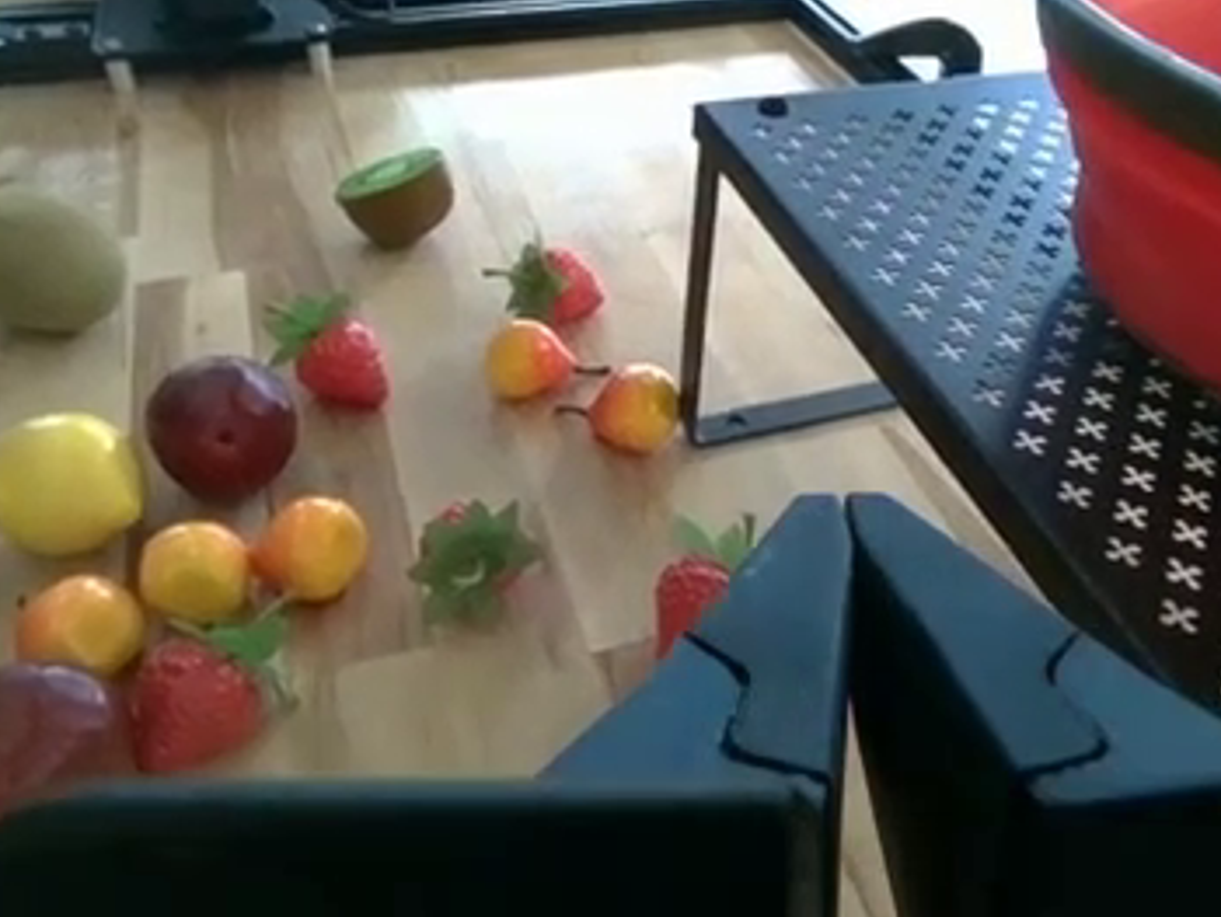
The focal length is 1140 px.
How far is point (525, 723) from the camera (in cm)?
32.5
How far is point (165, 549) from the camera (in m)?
0.33
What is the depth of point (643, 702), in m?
0.07
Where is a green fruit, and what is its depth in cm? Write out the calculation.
Position in the image: (36, 263)
Opposite edges: (3, 323), (62, 204)
Apparent size = sqrt((62 - 3)**2 + (323 - 204)**2) = 133 px
Real size ~ 5.1 cm
Depth = focal length * real size / apparent size = 1140 * 5.1 / 133 = 43.7 cm
